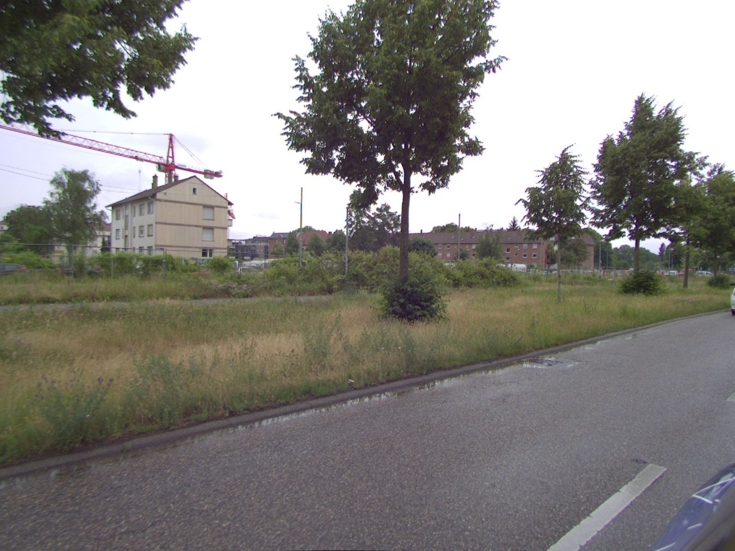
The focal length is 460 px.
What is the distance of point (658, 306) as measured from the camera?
16.9 m

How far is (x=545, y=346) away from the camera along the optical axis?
9.33 meters

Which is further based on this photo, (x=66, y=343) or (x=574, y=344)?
(x=574, y=344)

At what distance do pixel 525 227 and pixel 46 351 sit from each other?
1894cm

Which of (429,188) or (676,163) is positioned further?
(676,163)

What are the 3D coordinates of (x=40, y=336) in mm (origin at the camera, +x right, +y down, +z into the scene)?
(-6192, 1121, 8294)

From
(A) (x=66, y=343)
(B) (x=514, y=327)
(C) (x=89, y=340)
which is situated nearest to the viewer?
(A) (x=66, y=343)

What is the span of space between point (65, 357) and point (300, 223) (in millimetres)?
38338

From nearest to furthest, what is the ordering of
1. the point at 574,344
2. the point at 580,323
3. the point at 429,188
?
the point at 574,344 → the point at 580,323 → the point at 429,188

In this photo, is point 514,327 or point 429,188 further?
point 429,188

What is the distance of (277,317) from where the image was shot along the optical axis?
1191 centimetres

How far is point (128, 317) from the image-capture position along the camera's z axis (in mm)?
10785

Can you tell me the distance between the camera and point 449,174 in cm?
1394

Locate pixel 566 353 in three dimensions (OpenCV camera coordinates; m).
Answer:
(3.76, 1.42, 8.93)

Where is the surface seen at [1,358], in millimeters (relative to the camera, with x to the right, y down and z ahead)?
(-5328, 1165, 6337)

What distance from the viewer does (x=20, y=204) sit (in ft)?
156

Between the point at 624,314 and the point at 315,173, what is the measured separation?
10.0 meters

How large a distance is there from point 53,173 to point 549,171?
5290 centimetres

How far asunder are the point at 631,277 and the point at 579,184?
9.72 metres

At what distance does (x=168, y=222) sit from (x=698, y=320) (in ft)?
181

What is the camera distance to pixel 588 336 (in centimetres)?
1079

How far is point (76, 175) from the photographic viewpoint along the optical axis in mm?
48807

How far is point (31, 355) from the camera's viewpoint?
6513mm
